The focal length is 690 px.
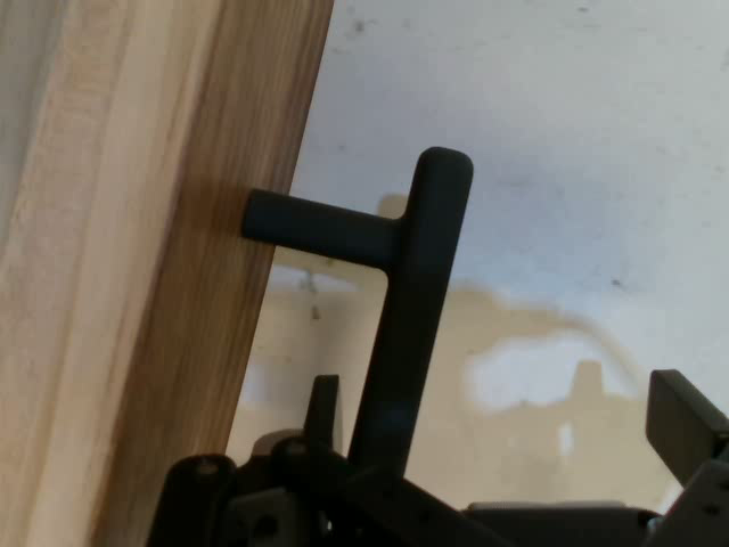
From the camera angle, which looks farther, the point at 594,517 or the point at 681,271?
the point at 681,271

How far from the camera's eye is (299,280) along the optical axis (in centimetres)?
24.7

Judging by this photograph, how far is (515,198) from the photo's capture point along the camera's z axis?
24.6cm

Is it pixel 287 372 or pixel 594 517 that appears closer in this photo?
pixel 594 517

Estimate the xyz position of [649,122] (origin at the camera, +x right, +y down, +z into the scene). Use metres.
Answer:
(0.101, -0.053, 0.246)

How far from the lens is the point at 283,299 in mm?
246

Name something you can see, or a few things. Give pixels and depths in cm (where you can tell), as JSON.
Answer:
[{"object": "black handle", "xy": [416, 296]}, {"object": "wooden drawer", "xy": [137, 274], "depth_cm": 11.8}]

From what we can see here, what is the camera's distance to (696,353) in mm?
240

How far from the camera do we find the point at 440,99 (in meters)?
0.25

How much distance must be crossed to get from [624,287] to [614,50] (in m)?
0.09

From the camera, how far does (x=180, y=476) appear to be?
117mm

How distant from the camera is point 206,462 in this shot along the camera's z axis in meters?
0.12

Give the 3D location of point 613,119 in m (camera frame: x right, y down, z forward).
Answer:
(0.088, -0.055, 0.246)

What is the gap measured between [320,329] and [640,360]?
112 millimetres

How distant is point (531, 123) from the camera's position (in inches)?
9.73

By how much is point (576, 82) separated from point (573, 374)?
104 mm

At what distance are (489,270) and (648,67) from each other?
0.301ft

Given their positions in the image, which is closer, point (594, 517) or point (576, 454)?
point (594, 517)
